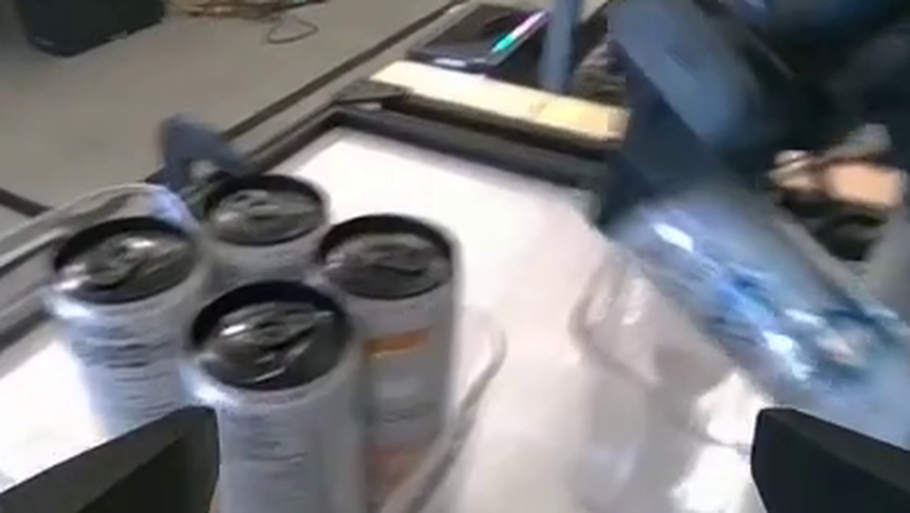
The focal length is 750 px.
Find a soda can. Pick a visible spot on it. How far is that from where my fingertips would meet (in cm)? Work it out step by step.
Where the fingertips would meet: pixel (497, 444), depth ≈ 11.0 cm
Soda can: pixel (128, 287), depth ≈ 26.8 cm
Forward = object depth − fingertip depth = 26.8 − 11.0 = 15.8 cm
Right of the fingertips ≈ -11.8 cm
Down from the fingertips ≈ -2.8 cm
Distance = √(forward² + right² + down²) = √(15.8² + (-11.8)² + (-2.8)²) = 19.9 cm
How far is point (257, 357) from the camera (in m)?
0.240
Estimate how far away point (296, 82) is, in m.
3.158
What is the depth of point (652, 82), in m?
0.232
